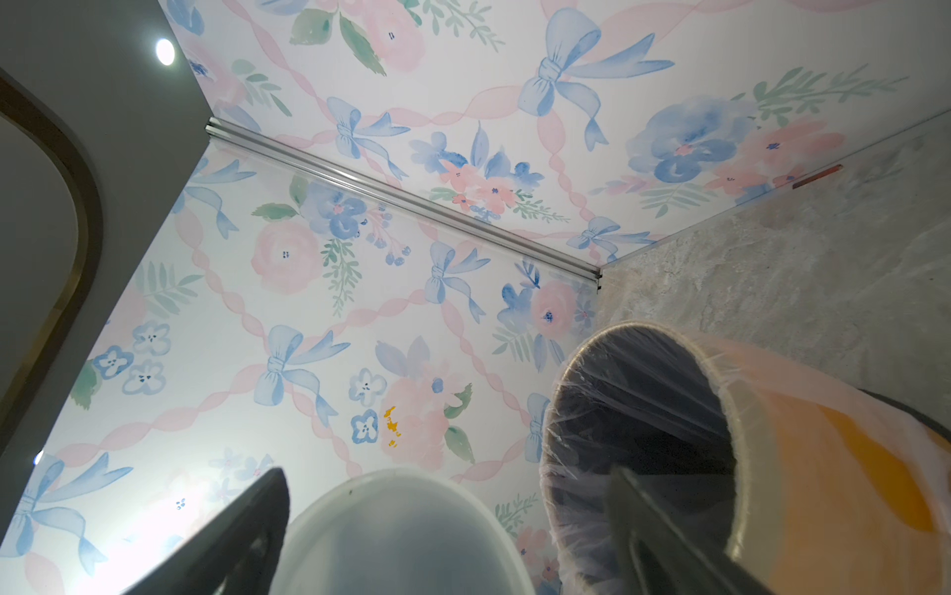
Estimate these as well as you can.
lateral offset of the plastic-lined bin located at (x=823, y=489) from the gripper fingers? 21.9 centimeters right
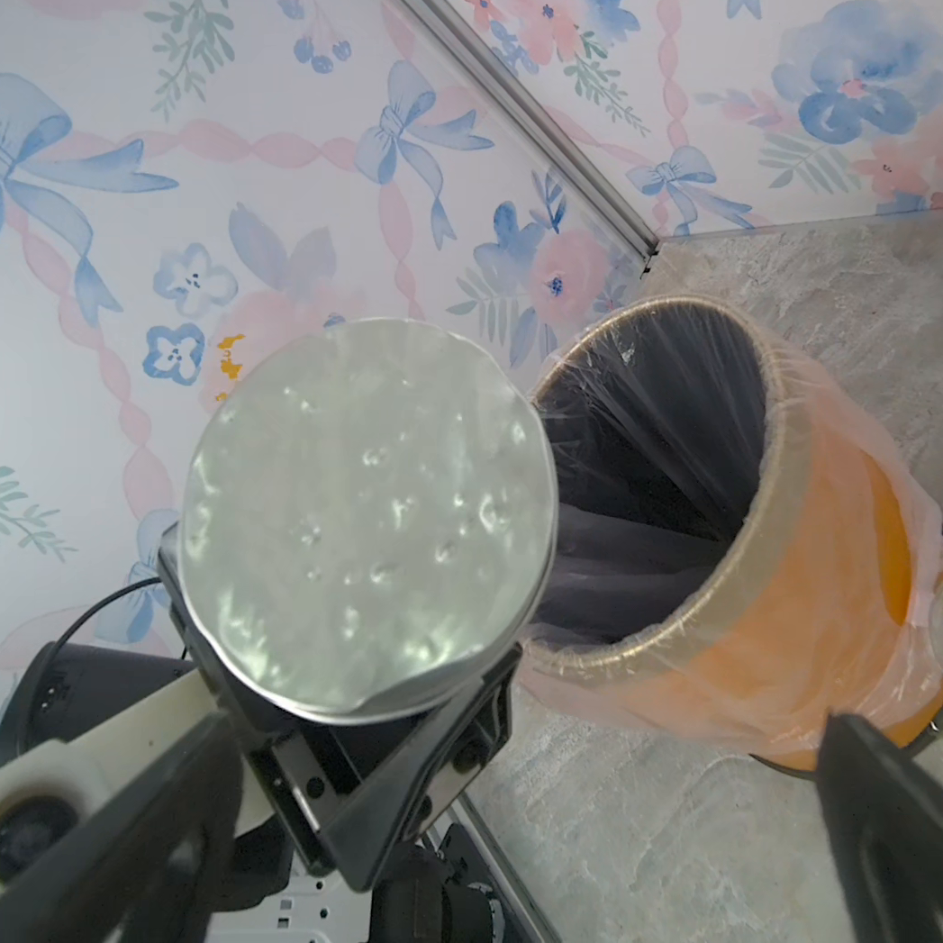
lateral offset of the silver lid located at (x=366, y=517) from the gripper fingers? 3.9 centimeters left
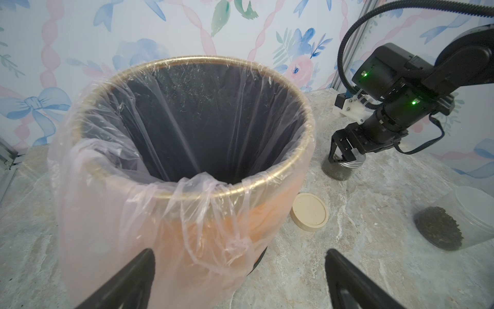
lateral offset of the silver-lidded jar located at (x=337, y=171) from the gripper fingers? 23.8 centimeters right
